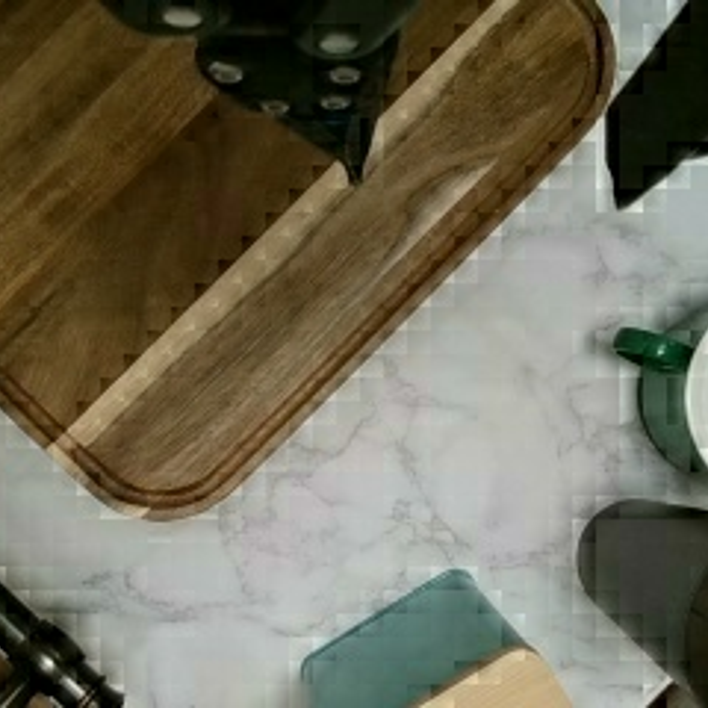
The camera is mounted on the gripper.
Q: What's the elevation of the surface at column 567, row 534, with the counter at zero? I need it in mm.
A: Its height is 0 millimetres.
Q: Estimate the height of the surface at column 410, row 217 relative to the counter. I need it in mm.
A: It's 16 millimetres up.
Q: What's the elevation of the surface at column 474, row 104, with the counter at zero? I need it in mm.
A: It's 16 millimetres up.
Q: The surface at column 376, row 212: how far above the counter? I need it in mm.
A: Its height is 16 millimetres.
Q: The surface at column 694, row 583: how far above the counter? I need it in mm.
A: It's 138 millimetres up.
